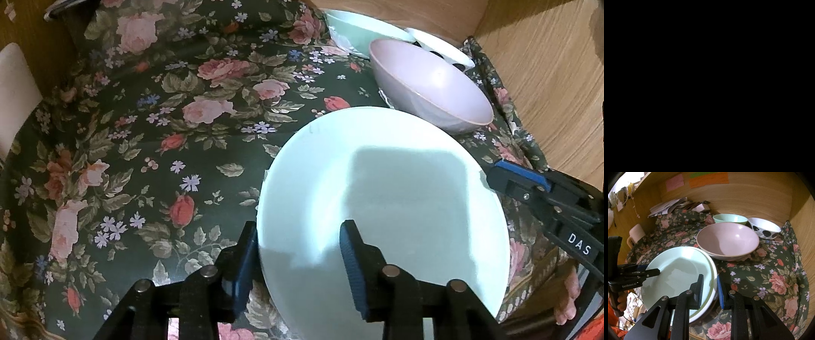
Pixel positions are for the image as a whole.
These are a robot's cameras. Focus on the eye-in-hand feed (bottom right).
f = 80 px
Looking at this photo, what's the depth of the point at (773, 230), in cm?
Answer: 25.1
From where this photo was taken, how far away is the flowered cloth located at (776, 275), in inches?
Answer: 5.6
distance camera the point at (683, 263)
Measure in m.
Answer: 0.192
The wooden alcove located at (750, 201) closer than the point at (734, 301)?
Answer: no
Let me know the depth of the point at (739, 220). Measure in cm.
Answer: 31.3
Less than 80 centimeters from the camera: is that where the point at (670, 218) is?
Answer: yes
